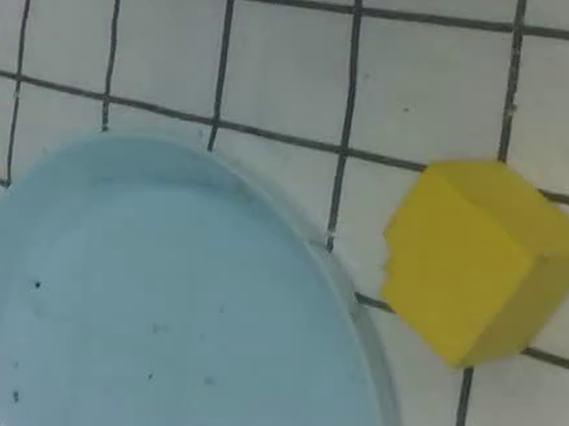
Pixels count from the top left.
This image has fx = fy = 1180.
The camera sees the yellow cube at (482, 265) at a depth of 26.6 centimeters.
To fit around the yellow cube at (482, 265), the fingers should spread 4.6 centimeters.
